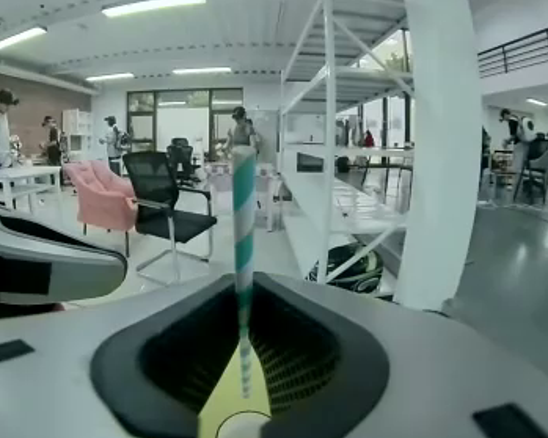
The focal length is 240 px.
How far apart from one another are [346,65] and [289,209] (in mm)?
1888

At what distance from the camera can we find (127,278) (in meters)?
1.748

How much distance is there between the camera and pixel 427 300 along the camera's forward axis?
116.9 cm

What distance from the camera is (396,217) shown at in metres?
1.429

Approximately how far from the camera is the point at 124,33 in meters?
2.568

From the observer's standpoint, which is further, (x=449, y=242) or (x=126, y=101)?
(x=126, y=101)

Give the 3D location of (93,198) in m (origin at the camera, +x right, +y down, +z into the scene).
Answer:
(-1.655, -0.112, 1.851)

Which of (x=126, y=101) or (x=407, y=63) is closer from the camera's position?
(x=126, y=101)

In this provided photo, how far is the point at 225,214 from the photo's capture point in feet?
11.104

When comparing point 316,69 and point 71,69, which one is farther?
point 71,69

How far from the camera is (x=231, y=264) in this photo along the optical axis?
7.006 ft

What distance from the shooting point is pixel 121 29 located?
2.422 m

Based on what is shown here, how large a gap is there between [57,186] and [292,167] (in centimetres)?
459.7

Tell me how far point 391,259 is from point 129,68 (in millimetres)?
5371

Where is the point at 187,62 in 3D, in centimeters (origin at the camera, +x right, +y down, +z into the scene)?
(-164.3, -296.7, 370.7)

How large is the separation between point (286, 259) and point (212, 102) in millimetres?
3667

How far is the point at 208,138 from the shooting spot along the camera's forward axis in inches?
177.85
